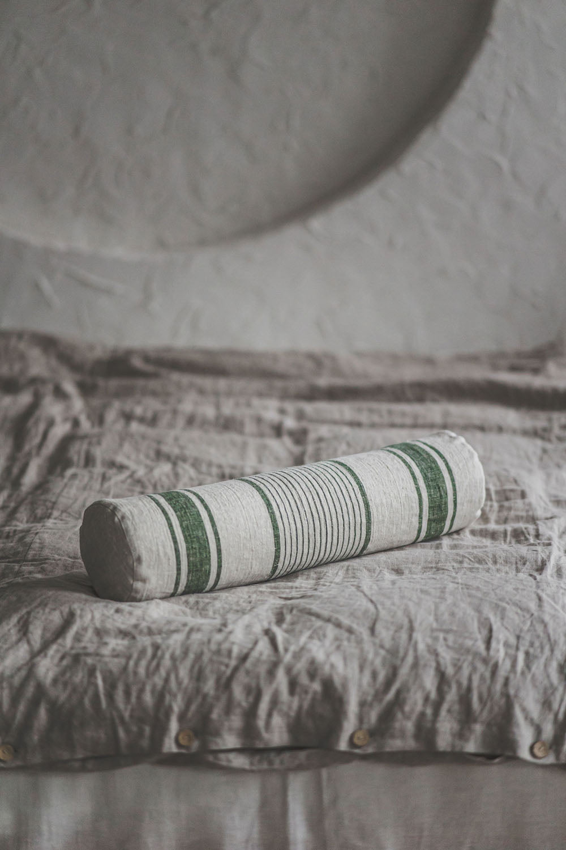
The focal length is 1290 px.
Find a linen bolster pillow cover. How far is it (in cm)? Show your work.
Position in the image: (281, 519)
Endpoints: (84, 560), (481, 479)
Size in pixels = sqrt((481 - 84)^2 + (560 - 479)^2) = 405 px
Real size ≈ 39.0 cm
Depth = focal length * real size / size in pixels = 1290 * 39.0 / 405 = 124.2 cm
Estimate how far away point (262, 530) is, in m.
1.222
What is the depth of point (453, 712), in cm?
111.4
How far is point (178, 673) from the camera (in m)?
1.115
